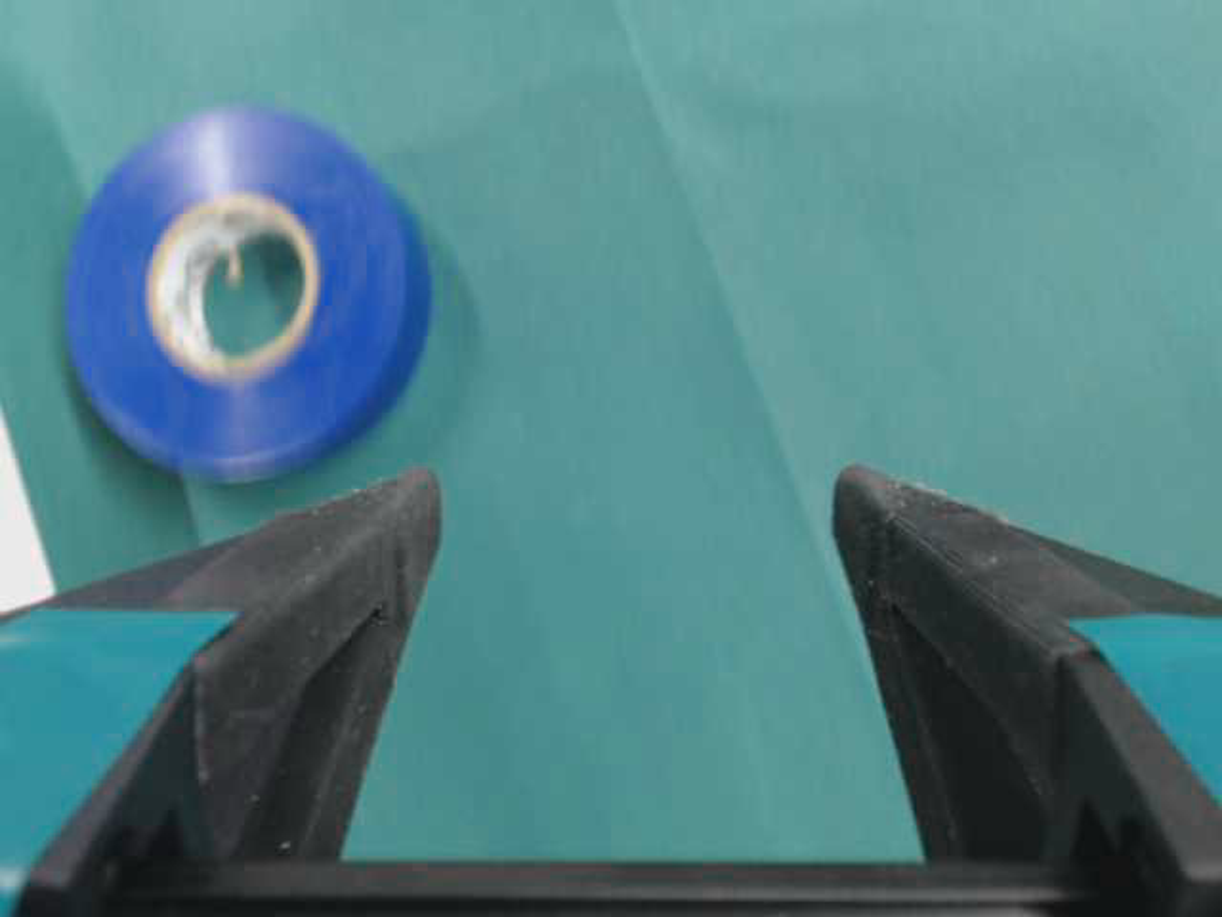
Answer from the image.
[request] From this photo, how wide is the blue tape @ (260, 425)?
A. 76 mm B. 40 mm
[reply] A. 76 mm
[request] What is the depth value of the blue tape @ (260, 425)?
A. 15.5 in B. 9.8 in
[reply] B. 9.8 in
